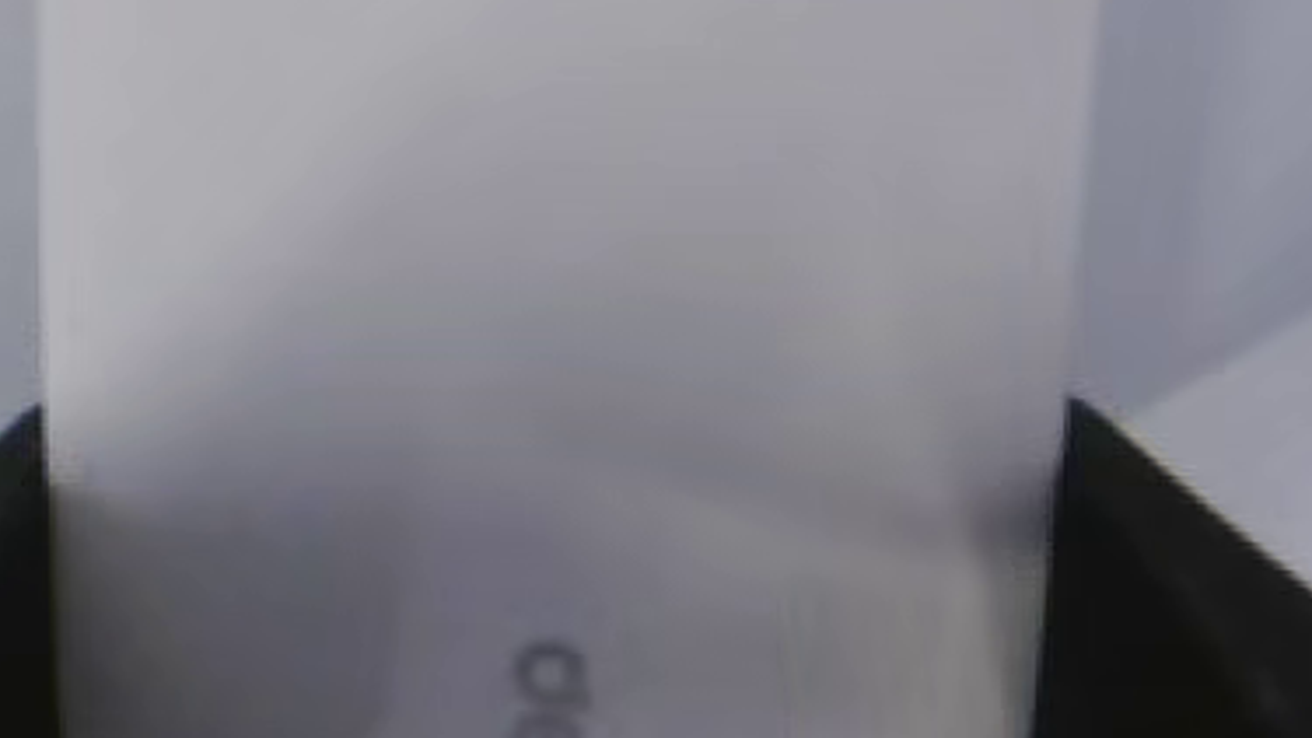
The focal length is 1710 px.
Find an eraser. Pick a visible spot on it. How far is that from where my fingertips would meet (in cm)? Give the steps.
Where the fingertips would meet: pixel (544, 503), depth ≈ 12.1 cm
Eraser: pixel (554, 138), depth ≈ 9.5 cm
Forward = object depth − fingertip depth = 9.5 − 12.1 = -2.6 cm
Right of the fingertips ≈ 0.1 cm
Down from the fingertips ≈ -2.6 cm
Total distance = √(forward² + right² + down²) = √((-2.6)² + 0.1² + (-2.6)²) = 3.7 cm
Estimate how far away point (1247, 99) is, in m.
0.137
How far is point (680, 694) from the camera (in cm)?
10.3
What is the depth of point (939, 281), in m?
0.097
